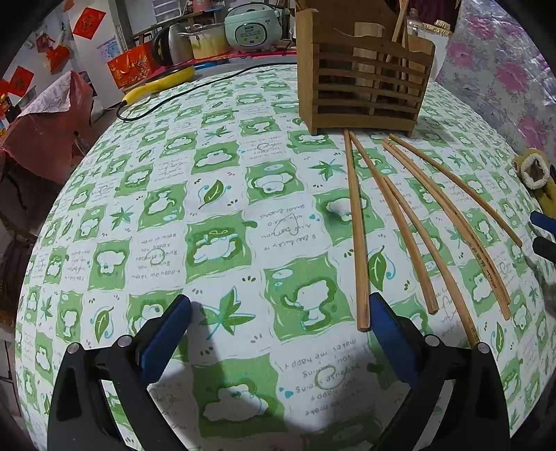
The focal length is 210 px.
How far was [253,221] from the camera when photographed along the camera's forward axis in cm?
14.4

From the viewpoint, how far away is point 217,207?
15.1 centimetres

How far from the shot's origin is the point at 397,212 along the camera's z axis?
0.467 ft

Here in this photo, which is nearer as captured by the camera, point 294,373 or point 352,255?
point 294,373

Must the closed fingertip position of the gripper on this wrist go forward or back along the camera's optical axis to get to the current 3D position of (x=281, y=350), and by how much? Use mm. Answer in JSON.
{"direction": "back", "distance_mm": 33}

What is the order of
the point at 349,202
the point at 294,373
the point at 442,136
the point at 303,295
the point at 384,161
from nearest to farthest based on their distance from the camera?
the point at 294,373
the point at 303,295
the point at 349,202
the point at 384,161
the point at 442,136

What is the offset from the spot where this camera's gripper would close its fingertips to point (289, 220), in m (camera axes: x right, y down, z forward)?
(0.007, -0.046, 0.013)

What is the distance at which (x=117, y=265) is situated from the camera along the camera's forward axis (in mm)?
124

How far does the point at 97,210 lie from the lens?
159 millimetres

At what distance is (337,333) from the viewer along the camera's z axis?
10.2 cm

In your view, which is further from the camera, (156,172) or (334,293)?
(156,172)

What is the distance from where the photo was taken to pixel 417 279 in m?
0.12

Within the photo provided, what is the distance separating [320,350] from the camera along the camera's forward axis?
97 mm

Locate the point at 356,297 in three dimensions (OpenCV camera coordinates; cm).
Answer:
(4.4, 3.4, 11.3)

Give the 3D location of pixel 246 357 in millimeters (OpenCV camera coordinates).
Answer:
(-17, 61, 95)

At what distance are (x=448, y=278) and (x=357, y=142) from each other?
0.506ft

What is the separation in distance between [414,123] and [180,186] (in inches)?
10.77

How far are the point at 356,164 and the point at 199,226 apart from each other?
0.471 feet

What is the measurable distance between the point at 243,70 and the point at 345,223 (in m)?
0.46

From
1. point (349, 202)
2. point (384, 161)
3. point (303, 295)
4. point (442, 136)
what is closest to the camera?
point (303, 295)

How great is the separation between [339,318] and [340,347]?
16 millimetres

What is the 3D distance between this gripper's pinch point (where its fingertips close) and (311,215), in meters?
0.06

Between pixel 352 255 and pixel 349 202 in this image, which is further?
pixel 349 202

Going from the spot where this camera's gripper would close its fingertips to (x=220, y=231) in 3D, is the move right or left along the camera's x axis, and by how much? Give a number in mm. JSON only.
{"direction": "left", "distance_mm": 39}

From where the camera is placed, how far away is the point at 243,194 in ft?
0.52

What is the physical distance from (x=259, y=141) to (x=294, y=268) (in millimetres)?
139

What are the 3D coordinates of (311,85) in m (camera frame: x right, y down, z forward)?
(0.031, -0.144, 0.165)
